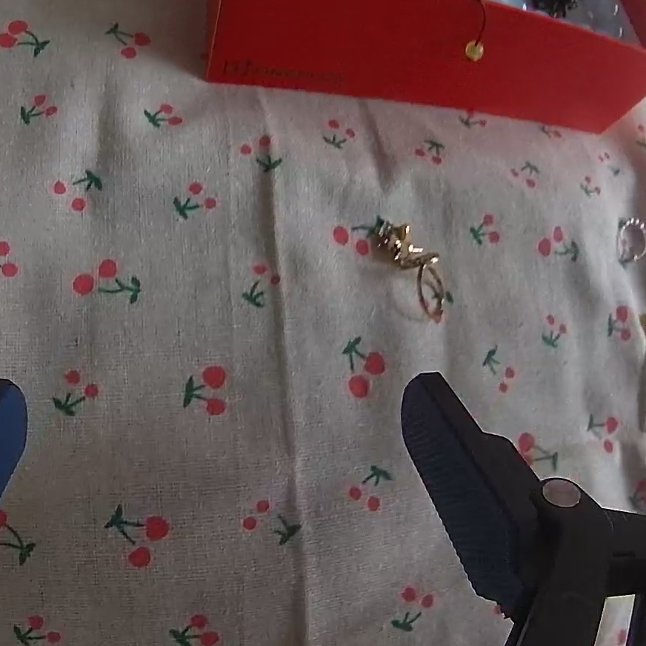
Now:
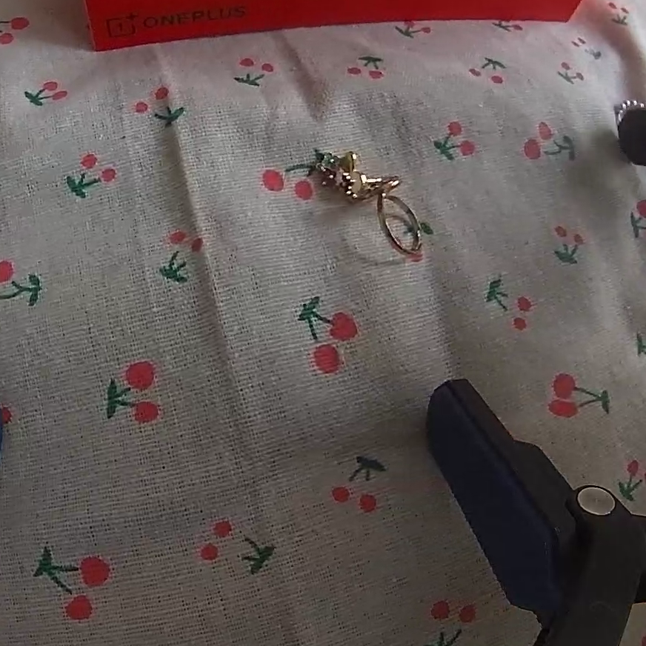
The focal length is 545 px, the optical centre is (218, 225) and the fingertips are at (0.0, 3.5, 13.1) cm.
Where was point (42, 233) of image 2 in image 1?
[146, 242]
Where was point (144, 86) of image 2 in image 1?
[250, 131]
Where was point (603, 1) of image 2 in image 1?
[634, 123]
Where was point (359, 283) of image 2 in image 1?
[393, 331]
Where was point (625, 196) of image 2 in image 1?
[608, 300]
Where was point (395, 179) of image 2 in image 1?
[436, 256]
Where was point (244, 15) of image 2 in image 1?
[339, 82]
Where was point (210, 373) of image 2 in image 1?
[270, 383]
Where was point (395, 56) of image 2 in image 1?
[453, 146]
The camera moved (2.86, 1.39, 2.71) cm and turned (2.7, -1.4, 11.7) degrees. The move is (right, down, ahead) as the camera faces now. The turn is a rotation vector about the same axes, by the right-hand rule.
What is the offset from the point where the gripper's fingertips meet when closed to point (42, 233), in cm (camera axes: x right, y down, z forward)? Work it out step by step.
Same point in image 1: (146, 242)
Lens distortion: small
Without the rotation = (146, 242) rotated by (-2.7, 1.4, -11.7) degrees = (167, 280)
Parallax in x = 167 − 42 = 125 px
Pixels from centre = 167 − 218 = -51 px
Depth = (focal length × move right − pixels from centre × move ahead) / parallax = (545 × 2.86 − (-51) × 2.71) / 125 = (1558.7 − (-138.21)) / 125 = 1696.91 / 125 = 13.6 cm
Right of the camera = (x − centre x) × depth / focal length = (42 − 218) × 13.6 / 545 = -4.4 cm
Down from the camera = (y − centre y) × depth / focal length = (233 − 225) × 13.6 / 545 = 0.2 cm
Offset = (right, down, depth) − fingertips = (-4.4, 0.2, 13.6) − (0.0, 3.5, 13.1) = (-4.4, -3.3, 0.5) cm
Would closing now pinch that exact spot? no
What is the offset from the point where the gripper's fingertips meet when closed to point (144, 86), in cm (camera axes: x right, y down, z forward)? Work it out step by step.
Same point in image 1: (250, 131)
Lens distortion: small
Without the rotation = (250, 131) rotated by (-2.7, 1.4, -11.7) degrees = (246, 151)
Parallax in x = 246 − 144 = 102 px
Pixels from centre = 246 − 218 = 28 px
Depth = (focal length × move right − pixels from centre × move ahead) / parallax = (545 × 2.86 − 28 × 2.71) / 102 = (1558.7 − 75.88) / 102 = 1482.82 / 102 = 14.5 cm
Right of the camera = (x − centre x) × depth / focal length = (144 − 218) × 14.5 / 545 = -2.0 cm
Down from the camera = (y − centre y) × depth / focal length = (86 − 225) × 14.5 / 545 = -3.7 cm
Offset = (right, down, depth) − fingertips = (-2.0, -3.7, 14.5) − (0.0, 3.5, 13.1) = (-2.0, -7.2, 1.4) cm
Would closing now pinch that exact spot? no
